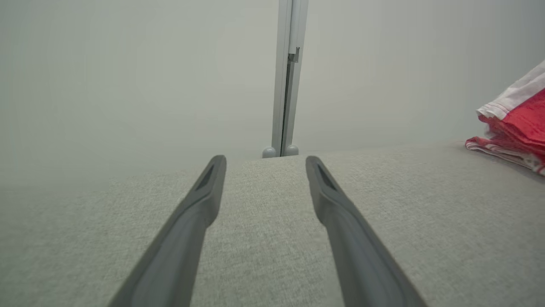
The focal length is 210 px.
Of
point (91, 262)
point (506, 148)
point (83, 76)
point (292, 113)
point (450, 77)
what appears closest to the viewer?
point (91, 262)

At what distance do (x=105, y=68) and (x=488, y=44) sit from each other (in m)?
1.066

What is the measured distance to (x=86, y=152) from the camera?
1.555ft

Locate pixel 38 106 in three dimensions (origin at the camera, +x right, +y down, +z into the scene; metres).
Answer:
(-0.484, -0.082, 0.410)

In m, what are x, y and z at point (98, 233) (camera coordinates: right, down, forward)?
(-0.144, 0.072, 0.168)

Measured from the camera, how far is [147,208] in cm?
19.9

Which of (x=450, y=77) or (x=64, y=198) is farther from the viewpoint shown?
(x=450, y=77)

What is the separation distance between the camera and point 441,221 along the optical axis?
177 mm

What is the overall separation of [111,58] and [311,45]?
0.431 meters

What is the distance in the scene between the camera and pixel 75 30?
37.5 cm

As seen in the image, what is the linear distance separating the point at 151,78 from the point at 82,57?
0.127 metres

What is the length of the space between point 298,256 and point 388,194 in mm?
123

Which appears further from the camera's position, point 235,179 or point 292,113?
point 292,113

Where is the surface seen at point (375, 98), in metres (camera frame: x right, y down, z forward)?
(0.308, -0.142, 0.618)

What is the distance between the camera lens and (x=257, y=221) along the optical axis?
18.0 cm

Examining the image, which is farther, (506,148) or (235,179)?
(506,148)

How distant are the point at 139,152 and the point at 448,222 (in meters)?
0.581

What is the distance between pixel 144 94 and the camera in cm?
45.3

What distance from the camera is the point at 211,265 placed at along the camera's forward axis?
0.142 m

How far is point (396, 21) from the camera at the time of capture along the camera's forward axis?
53.0 cm

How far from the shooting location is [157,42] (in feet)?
1.373

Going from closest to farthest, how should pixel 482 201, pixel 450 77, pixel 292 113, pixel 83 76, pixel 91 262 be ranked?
1. pixel 91 262
2. pixel 482 201
3. pixel 83 76
4. pixel 292 113
5. pixel 450 77

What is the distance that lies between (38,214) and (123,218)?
9.1 cm
